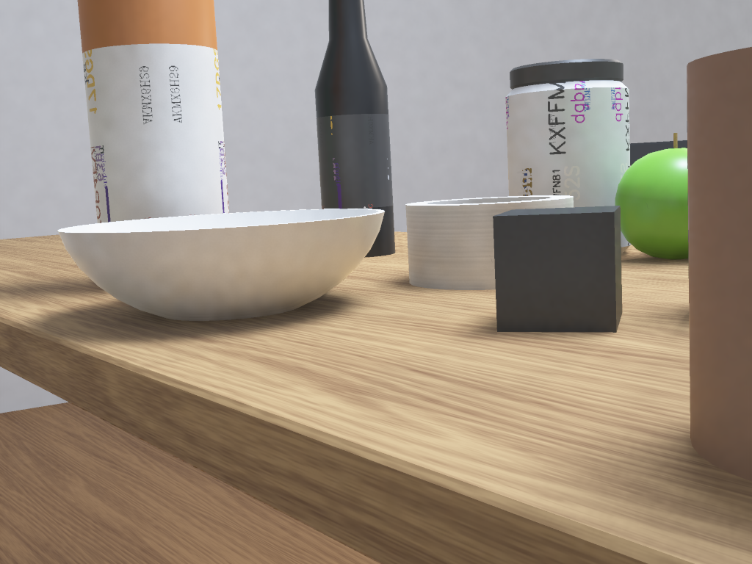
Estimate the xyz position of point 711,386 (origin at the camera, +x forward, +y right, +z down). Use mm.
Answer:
(201, 75, 23)

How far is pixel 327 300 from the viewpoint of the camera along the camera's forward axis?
49.7 centimetres

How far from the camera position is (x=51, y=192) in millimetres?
3362

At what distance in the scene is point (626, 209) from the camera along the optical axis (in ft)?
1.943

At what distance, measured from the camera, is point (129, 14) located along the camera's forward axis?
55.8 cm

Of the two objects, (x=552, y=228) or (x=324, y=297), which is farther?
(x=324, y=297)

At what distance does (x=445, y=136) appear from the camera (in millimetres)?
4178

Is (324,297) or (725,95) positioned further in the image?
(324,297)

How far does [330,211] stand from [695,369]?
0.351 m

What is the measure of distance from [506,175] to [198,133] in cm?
387.8

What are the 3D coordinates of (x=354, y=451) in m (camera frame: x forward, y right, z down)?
(0.231, -0.006, 0.043)

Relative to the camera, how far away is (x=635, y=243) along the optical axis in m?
0.600

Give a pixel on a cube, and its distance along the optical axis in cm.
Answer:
(558, 269), 36.6 cm

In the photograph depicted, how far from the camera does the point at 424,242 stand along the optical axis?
20.63 inches

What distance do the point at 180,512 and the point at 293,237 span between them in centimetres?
197.6

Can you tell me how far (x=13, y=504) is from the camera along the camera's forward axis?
236.5 centimetres

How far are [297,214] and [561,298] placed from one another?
8.94 inches

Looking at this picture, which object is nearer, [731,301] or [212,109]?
[731,301]
